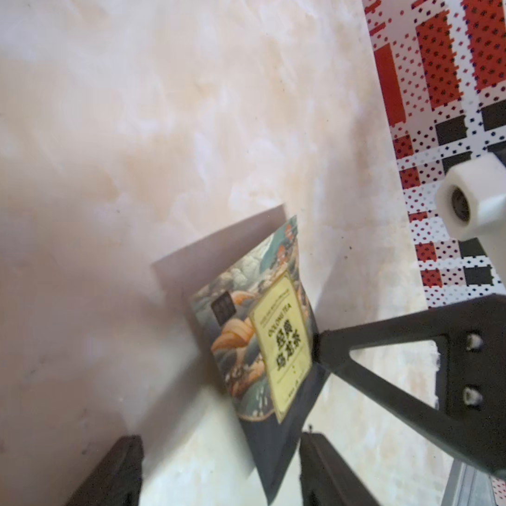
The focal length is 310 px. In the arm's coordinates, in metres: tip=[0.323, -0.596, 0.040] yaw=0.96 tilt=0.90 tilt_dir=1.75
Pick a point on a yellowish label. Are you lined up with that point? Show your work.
Yellowish label: pixel (278, 320)
Going straight down, the gripper lands at: (177, 431)
Offset right in the picture ~ 0.052 m
Offset up in the picture ~ 0.036 m
Picture right, in the arm's axes = (cos(yaw), sin(yaw)) = (cos(0.96), sin(0.96)) = (0.574, 0.819)
Picture up, in the arm's axes = (-sin(yaw), cos(yaw)) = (-0.819, 0.574)
Move = offset right * picture right + offset up * picture up = 0.052 * (0.574, 0.819) + 0.036 * (-0.819, 0.574) = (0.000, 0.063) m
Target = tip + move = (0.323, -0.596) + (0.000, 0.063) = (0.323, -0.533) m
Length of the move = sqrt(0.000**2 + 0.063**2) = 0.063 m
Lined up (within 0.02 m)? 0.063 >= 0.02, so no
